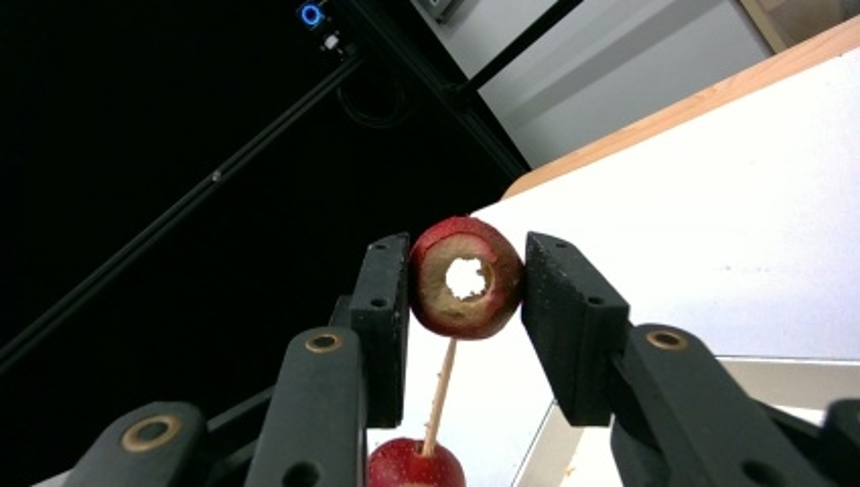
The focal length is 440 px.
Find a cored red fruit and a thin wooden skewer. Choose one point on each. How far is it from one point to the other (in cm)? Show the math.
Cored red fruit: at (467, 319), depth ≈ 8.4 cm
Thin wooden skewer: at (428, 447), depth ≈ 11.8 cm
Offset in the image plane ≈ 4.1 cm
Depth offset = 11.8 − 8.4 = 3.4 cm
Total distance = √(offset in the image plane² + depth offset²) = √(4.1² + 3.4²) = 5.3 cm
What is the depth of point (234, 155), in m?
1.257
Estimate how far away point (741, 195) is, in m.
0.246
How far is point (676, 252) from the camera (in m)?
0.252
